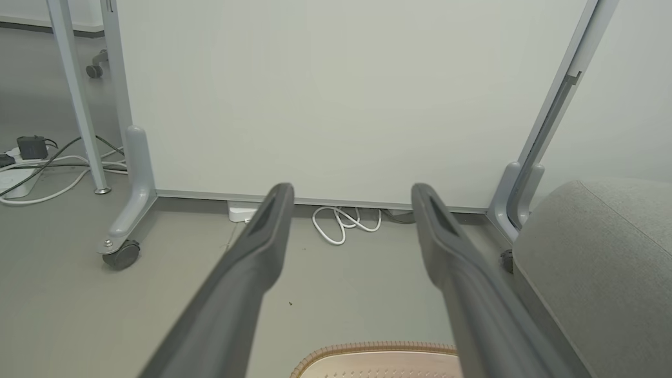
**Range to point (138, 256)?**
28.7 inches.

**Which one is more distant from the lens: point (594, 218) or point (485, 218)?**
Point (485, 218).

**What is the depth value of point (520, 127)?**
30.3 inches.

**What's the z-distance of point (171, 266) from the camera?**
28.2 inches.

